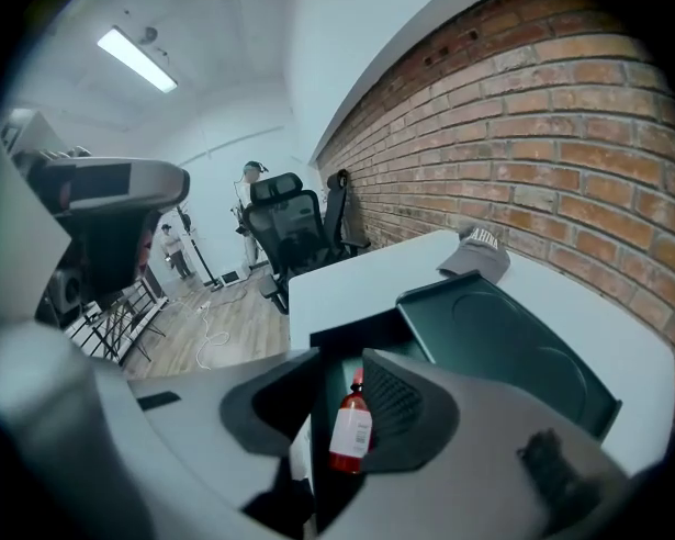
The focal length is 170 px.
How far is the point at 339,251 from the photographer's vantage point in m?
1.10

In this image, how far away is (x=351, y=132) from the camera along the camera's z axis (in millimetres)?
979

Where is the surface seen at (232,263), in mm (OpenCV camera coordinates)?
(-1890, -108, 2705)

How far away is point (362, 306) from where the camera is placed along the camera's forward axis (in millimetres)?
323

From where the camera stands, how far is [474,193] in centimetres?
39.7

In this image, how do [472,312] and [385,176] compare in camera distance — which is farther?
[385,176]

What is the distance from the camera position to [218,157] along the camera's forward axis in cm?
205.4

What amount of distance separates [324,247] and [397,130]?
830mm

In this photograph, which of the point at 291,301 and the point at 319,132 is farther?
the point at 319,132

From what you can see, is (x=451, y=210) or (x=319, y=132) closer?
(x=451, y=210)

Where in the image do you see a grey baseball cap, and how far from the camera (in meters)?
(476, 257), 0.271 meters

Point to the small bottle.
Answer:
(350, 427)

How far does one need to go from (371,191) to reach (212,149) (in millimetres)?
2813

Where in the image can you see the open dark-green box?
(503, 349)

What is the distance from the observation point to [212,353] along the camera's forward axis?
4.067 ft

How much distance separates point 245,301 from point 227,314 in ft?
0.89

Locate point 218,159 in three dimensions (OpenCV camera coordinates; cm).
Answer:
(-192.5, -177.7, 207.0)

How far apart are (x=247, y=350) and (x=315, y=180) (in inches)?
100.35

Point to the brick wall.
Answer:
(558, 131)

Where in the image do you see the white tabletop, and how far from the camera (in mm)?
(360, 278), 415 mm

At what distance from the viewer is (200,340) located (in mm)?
1418

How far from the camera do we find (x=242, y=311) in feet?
5.82
